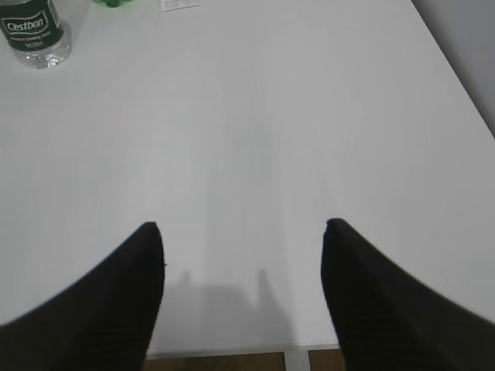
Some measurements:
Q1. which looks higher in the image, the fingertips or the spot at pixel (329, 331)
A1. The fingertips.

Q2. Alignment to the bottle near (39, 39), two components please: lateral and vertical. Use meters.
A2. 0.192 meters to the left; 0.037 meters up.

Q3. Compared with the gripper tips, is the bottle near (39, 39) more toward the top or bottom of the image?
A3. Top.

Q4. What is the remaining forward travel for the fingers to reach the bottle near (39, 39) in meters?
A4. 0.293 meters.

